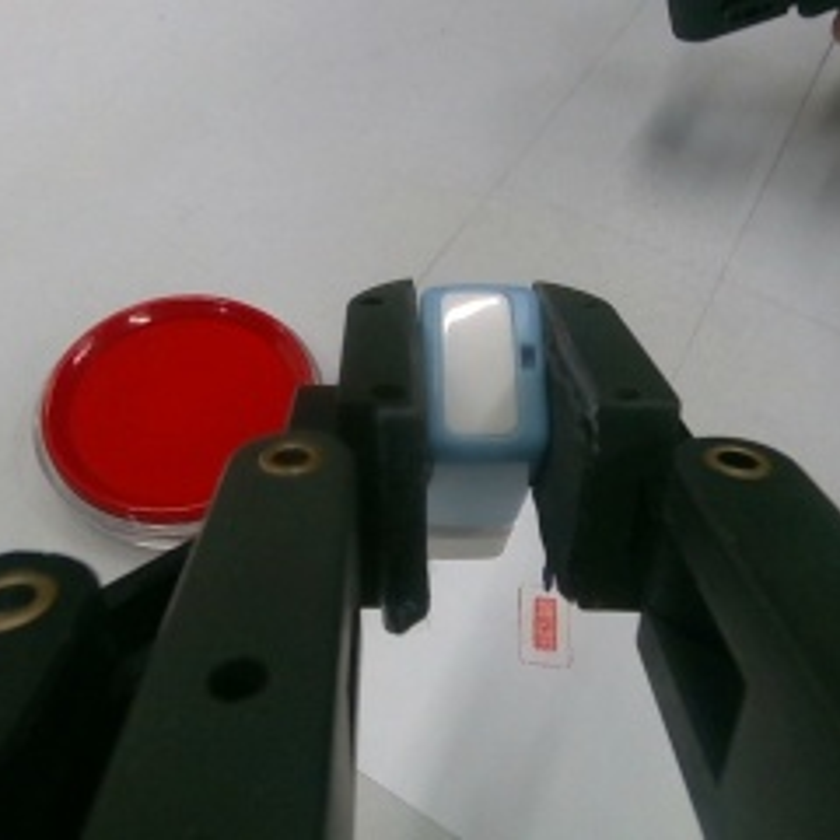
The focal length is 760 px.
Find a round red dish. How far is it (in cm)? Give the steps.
Position in the image: (176, 383)
Edge pixels: (79, 499), (246, 305)
Apparent size = √((246 - 79)² + (499 - 305)²) = 256 px
Real size ≈ 7.5 cm
Depth = focal length · real size / apparent size = 760 · 7.5 / 256 = 22.3 cm
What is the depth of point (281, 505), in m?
0.073
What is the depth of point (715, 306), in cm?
27.2
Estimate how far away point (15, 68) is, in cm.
31.0
